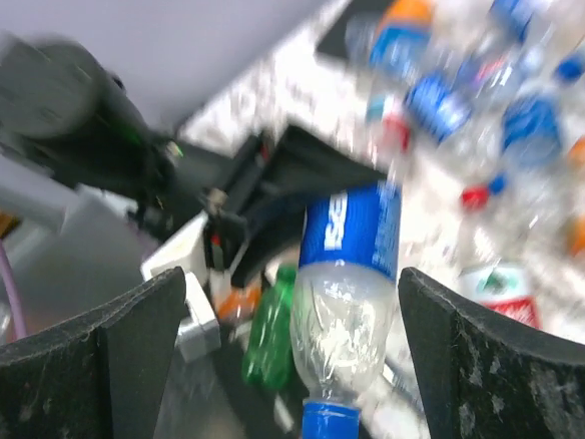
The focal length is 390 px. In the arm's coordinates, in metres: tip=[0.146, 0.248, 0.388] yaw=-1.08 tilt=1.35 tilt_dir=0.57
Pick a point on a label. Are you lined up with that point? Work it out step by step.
Label: pixel (353, 227)
Spot straight below the gripper: (347, 324)
Offset right in the picture ≈ 0.006 m
Offset up in the picture ≈ 0.062 m
Picture right, in the arm's axes = (cos(yaw), sin(yaw)) = (cos(-1.08), sin(-1.08)) = (0.471, -0.882)
Picture up, in the arm's axes = (-sin(yaw), cos(yaw)) = (0.882, 0.471)
Move = offset right * picture right + offset up * picture up = 0.006 * (0.471, -0.882) + 0.062 * (0.882, 0.471) = (0.058, 0.024) m
New position = tip + move = (0.146, 0.248) + (0.058, 0.024) = (0.204, 0.272) m
Distance to move = sqrt(0.058^2 + 0.024^2) = 0.063 m
Lined up (within 0.02 m)? 0.063 >= 0.02, so no
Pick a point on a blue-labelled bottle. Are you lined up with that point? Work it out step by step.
Blue-labelled bottle: pixel (346, 297)
Spot straight below the gripper: (347, 324)
Offset right in the picture ≈ 0.000 m
Offset up in the picture ≈ 0.016 m
Picture right, in the arm's axes = (cos(yaw), sin(yaw)) = (cos(-1.08), sin(-1.08)) = (0.471, -0.882)
Picture up, in the arm's axes = (-sin(yaw), cos(yaw)) = (0.882, 0.471)
Move = offset right * picture right + offset up * picture up = 0.000 * (0.471, -0.882) + 0.016 * (0.882, 0.471) = (0.014, 0.008) m
New position = tip + move = (0.146, 0.248) + (0.014, 0.008) = (0.160, 0.256) m
Distance to move = sqrt(0.014^2 + 0.008^2) = 0.016 m
Lined up (within 0.02 m)? 0.016 < 0.02, so yes
